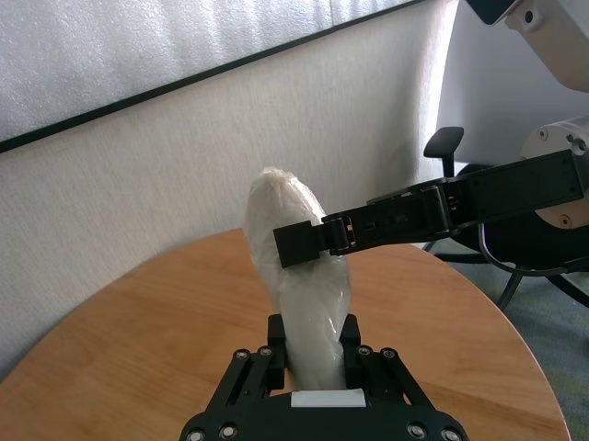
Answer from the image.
- What's the camera's distance to point column 61, row 58?
- 0.429m.
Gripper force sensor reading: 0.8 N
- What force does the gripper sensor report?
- The gripper sensor reports a force of 0.8 N.
- Is the office chair at column 446, row 141 nearer than 0.7m to the camera or not?
- No.
- Checking: how far is point column 244, row 240 from my camera right now?
- 0.599m.
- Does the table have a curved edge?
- Yes, the table has a curved edge.
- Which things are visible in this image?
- Wooden table, white plastic-like item, robot arm, grippers, chair, wall
- What's the z-distance of point column 460, row 337 from the camera?
- 0.370m.
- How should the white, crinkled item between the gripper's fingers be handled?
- Grip gently to avoid tearing it.
